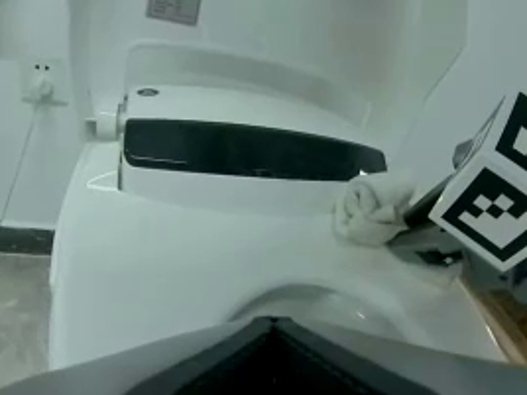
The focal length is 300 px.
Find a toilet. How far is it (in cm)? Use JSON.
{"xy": [258, 67], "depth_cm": 31.4}
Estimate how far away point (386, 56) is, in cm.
36.5
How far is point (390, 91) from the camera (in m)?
0.379
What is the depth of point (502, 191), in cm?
13.6
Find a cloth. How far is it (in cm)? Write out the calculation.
Location: (372, 203)
Opposite edges: (335, 208), (406, 208)
Apparent size = 406 - 335 = 71 px
True size ≈ 7.5 cm
Distance from the camera = focal length · true size / apparent size = 300 · 7.5 / 71 = 31.7 cm
